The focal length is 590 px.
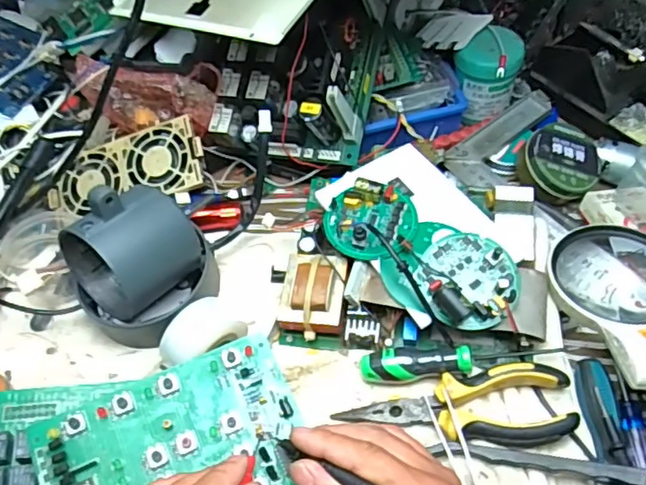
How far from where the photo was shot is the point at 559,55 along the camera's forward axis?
22.20 inches

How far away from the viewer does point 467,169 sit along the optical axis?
51.9 centimetres

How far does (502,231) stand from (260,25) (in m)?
0.237

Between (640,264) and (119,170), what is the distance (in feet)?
1.427

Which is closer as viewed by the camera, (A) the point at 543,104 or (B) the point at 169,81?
(B) the point at 169,81

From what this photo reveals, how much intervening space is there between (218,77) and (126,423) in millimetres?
286

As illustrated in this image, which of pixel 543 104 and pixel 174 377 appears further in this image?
pixel 543 104

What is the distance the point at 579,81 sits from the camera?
1.814 ft

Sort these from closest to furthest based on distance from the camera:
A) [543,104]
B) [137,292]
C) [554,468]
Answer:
[554,468] < [137,292] < [543,104]

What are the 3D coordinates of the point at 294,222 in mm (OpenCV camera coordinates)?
(-23, -16, 473)

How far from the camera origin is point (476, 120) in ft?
1.856

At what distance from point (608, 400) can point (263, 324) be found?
24.9 cm

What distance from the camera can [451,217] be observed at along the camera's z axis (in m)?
0.462

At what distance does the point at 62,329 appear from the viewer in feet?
1.570

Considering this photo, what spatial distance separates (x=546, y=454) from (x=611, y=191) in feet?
0.751

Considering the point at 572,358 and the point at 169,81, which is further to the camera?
the point at 169,81

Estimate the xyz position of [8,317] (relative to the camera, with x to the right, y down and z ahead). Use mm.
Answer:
(-262, 63, 488)

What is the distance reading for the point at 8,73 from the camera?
21.79 inches

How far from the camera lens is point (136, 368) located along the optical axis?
1.506 ft

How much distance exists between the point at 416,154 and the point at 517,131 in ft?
0.359

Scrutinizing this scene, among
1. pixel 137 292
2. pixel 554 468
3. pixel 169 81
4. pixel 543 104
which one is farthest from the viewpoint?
pixel 543 104

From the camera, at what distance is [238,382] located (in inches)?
15.35

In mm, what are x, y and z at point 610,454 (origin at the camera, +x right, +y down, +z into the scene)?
(187, 138, 381)
